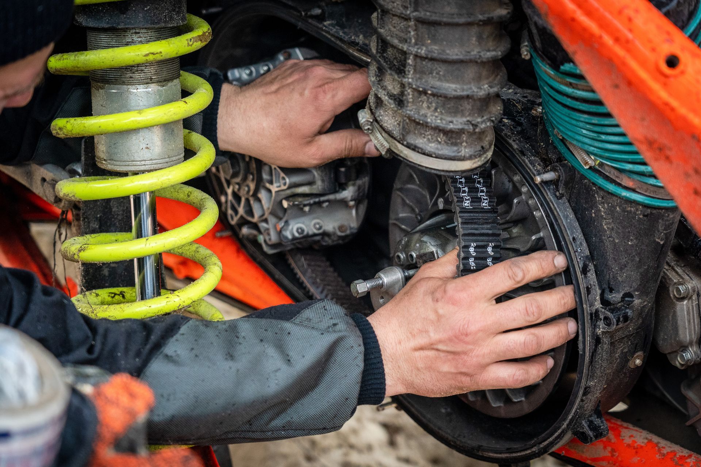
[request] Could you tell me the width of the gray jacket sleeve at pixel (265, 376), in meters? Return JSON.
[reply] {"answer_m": 0.105}
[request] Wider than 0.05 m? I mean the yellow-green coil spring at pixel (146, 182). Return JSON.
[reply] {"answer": true}
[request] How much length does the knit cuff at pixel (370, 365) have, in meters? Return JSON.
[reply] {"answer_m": 0.077}
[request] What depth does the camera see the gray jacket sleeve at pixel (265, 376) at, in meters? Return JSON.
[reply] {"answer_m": 0.861}
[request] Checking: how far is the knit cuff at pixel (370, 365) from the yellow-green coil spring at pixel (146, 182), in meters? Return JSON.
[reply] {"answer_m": 0.247}
